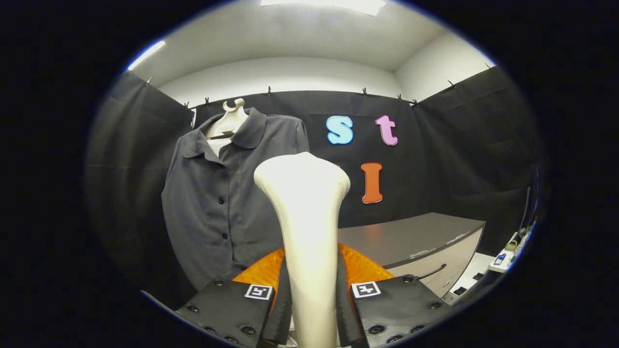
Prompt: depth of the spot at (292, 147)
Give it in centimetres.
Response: The camera is separated from the spot at (292, 147) by 38.1 cm.

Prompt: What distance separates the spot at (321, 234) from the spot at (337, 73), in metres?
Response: The Euclidean distance from the spot at (321, 234) to the spot at (337, 73) measures 2.364 m.

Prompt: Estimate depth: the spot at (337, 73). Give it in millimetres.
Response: The distance between the lens and the spot at (337, 73) is 1681 mm.

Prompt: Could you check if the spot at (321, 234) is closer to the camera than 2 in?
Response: No

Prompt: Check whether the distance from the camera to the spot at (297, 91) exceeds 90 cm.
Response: Yes

